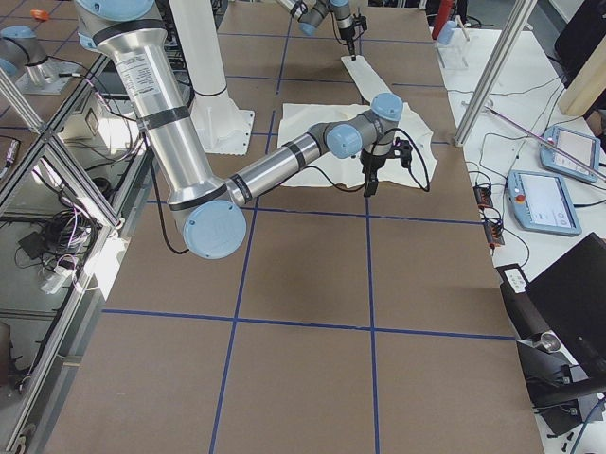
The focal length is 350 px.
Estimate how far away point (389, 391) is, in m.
0.91
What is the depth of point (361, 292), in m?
1.07
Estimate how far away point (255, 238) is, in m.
1.19
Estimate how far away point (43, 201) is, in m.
2.18
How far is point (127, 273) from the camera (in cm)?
110.1
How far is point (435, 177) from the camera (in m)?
1.35
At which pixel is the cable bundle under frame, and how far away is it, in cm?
(59, 245), 195.5 cm
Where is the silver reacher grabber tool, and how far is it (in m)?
(543, 140), 1.583 m
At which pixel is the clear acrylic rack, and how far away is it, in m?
(452, 45), 1.956 m
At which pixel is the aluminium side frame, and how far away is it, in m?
(75, 185), 1.750 m
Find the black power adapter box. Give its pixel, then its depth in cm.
(525, 311), 107.6 cm
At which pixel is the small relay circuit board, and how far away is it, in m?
(483, 195), 1.373 m
